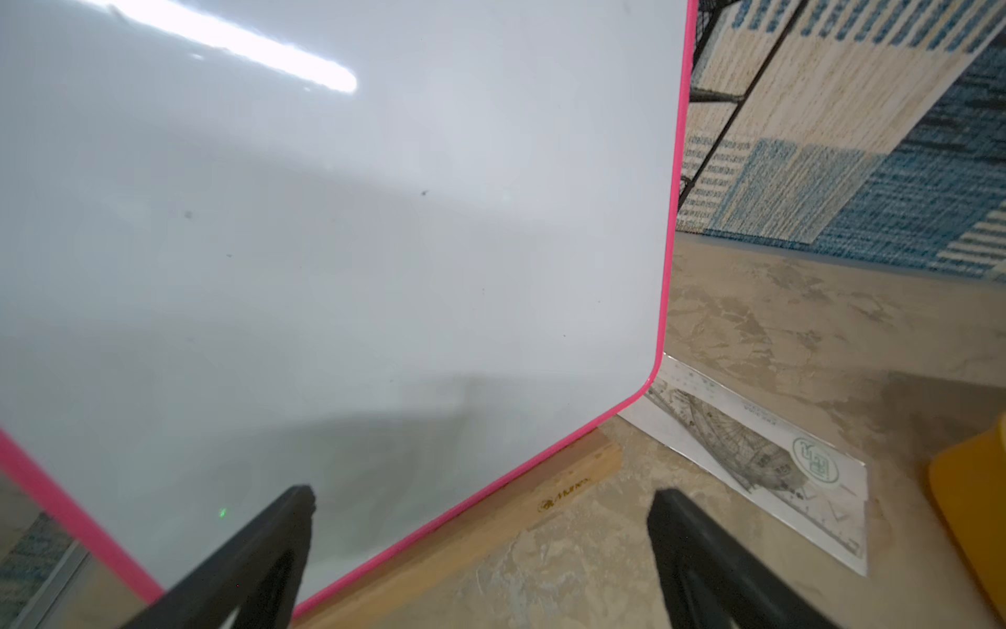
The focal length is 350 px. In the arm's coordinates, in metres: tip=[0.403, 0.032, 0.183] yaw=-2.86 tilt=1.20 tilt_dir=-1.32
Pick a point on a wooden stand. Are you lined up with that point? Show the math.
Wooden stand: at (588, 459)
Going straight down, the gripper lands at: (472, 581)
Offset right in the picture ~ 0.065 m
Offset up in the picture ~ 0.047 m
Picture right, in the arm's axes = (cos(yaw), sin(yaw)) = (cos(-2.86), sin(-2.86)) = (-0.961, -0.278)
Picture up, in the arm's axes = (-sin(yaw), cos(yaw)) = (0.278, -0.961)
Move = offset right * picture right + offset up * picture up = 0.065 * (-0.961, -0.278) + 0.047 * (0.278, -0.961) = (-0.049, -0.063) m
Goal = tip + move = (0.403, 0.032) + (-0.049, -0.063) = (0.354, -0.031) m
Distance to move = sqrt((-0.049)**2 + (-0.063)**2) = 0.080 m
Lined up (within 0.02 m)? 0.080 >= 0.02, so no
